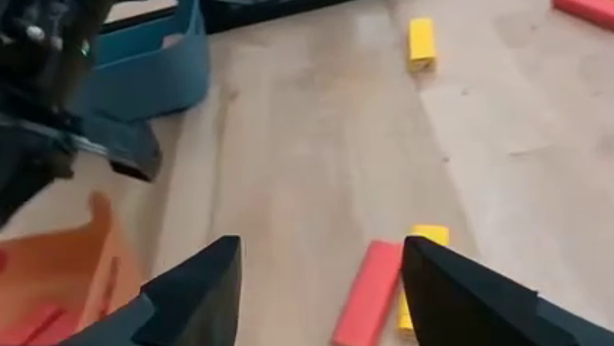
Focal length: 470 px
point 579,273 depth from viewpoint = 28.9cm
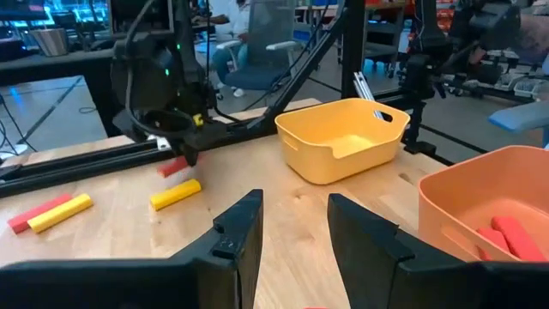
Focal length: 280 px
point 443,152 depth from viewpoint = 215.1cm
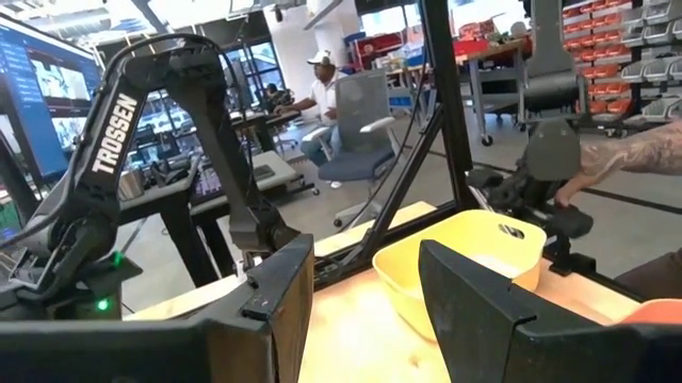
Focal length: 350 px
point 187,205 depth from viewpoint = 102.1cm
